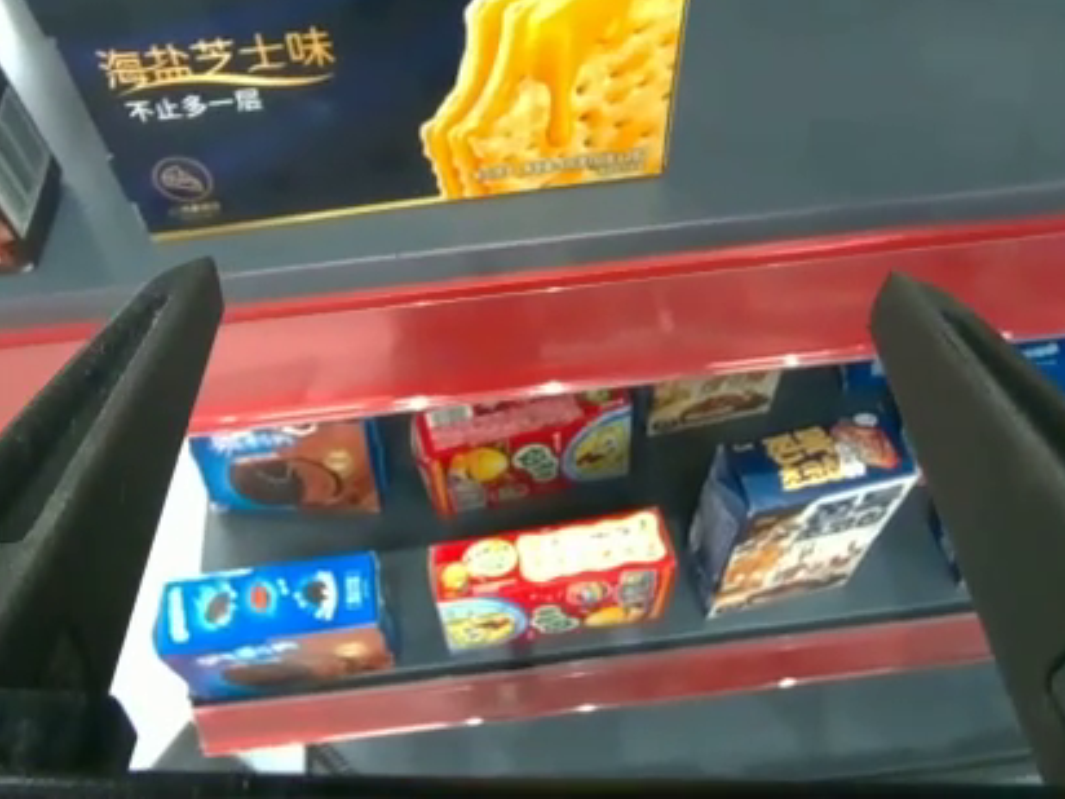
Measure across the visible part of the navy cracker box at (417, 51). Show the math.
Actual size: about 15.0 cm
Endpoints: (60, 51), (678, 51)
Size in pixels = 678 - 60 = 618 px
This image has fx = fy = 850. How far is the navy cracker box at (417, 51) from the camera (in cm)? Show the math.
Distance = focal length * actual size / size in pixels = 850 * 15.0 / 618 = 20.6 cm
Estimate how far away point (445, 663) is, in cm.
52.3
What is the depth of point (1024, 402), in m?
0.098
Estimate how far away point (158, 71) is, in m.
0.203
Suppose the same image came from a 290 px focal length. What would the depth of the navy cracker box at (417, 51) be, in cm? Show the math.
Distance = focal length * actual size / size in pixels = 290 * 15.0 / 618 = 7.0 cm
